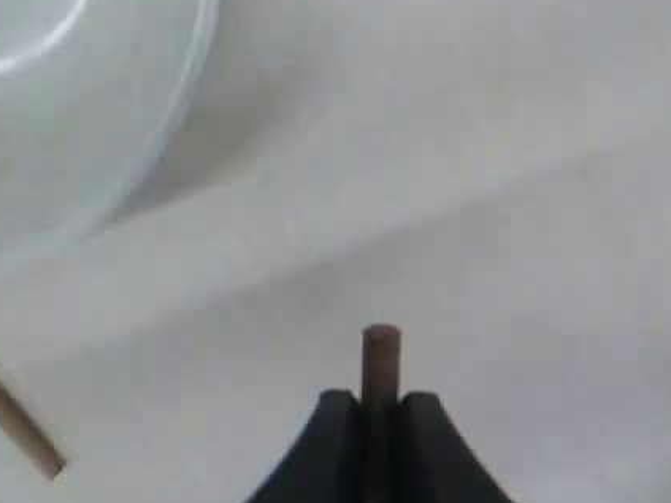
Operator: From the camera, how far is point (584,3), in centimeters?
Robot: Roughly 16.5 centimeters from the viewpoint.
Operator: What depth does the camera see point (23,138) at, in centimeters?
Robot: Point (23,138) sits about 16.0 centimeters away.
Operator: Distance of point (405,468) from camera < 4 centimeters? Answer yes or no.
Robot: No
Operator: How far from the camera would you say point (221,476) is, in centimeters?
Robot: 20.9 centimeters or so.
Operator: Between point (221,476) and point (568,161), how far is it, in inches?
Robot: roughly 4.7 inches
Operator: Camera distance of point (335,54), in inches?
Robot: 6.6 inches.
